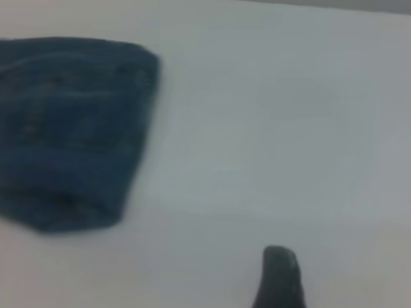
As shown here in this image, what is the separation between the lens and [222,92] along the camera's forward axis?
2.011 ft

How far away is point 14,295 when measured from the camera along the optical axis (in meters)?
0.449

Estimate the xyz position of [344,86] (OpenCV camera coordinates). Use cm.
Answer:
(17.3, -8.3, 61.5)

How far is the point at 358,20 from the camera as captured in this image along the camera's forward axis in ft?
2.306

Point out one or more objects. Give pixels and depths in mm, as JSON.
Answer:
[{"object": "pants", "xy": [52, 128], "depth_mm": 532}]

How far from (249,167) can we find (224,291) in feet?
0.479

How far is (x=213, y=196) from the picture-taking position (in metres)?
0.507

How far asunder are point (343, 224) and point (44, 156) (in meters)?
0.305

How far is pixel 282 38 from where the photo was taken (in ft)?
2.239

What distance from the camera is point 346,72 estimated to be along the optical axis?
633mm

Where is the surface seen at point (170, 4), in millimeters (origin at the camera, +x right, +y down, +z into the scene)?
(-53, -225, 747)

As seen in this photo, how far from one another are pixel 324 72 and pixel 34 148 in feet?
1.189

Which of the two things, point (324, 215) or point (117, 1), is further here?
point (117, 1)

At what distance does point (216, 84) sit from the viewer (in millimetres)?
622

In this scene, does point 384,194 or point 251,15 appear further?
point 251,15

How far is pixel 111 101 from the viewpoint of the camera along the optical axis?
56.7cm

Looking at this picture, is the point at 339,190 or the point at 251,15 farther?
the point at 251,15

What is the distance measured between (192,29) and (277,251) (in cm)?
36.6
